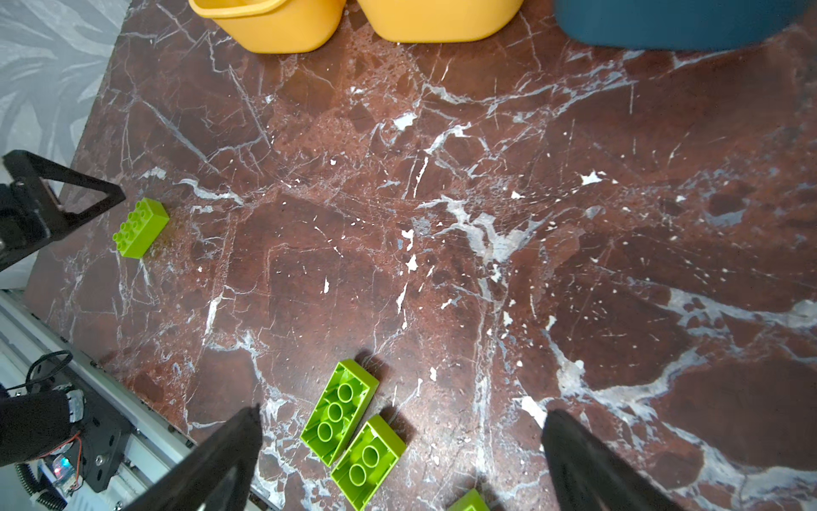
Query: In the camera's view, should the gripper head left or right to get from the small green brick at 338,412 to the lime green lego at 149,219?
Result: left
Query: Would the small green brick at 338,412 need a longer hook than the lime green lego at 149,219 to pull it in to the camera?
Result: no
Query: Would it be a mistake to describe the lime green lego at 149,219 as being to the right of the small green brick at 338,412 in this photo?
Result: yes
